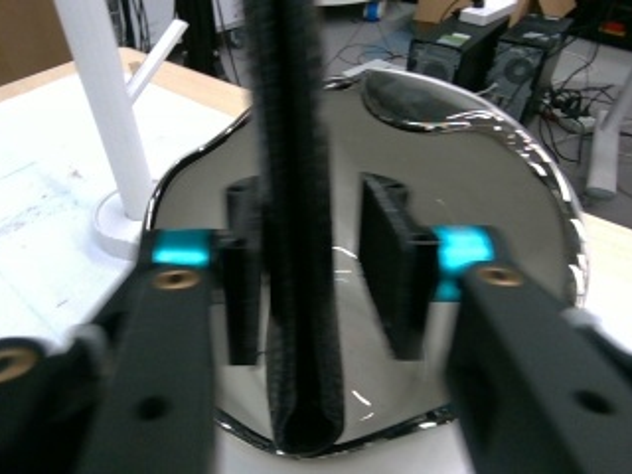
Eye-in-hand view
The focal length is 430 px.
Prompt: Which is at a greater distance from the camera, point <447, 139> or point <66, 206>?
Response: point <66, 206>

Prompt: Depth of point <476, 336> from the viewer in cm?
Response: 6.8

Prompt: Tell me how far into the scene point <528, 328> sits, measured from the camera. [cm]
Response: 6.3

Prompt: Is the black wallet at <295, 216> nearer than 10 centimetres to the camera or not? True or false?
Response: True.

